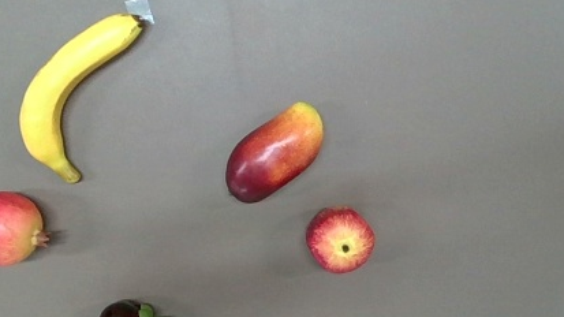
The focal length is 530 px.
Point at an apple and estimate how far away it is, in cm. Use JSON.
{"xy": [340, 239], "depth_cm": 53.8}
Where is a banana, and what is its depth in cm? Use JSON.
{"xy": [49, 88], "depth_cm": 53.0}
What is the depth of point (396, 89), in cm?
56.6
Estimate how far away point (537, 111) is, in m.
0.572
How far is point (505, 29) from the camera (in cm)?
55.5
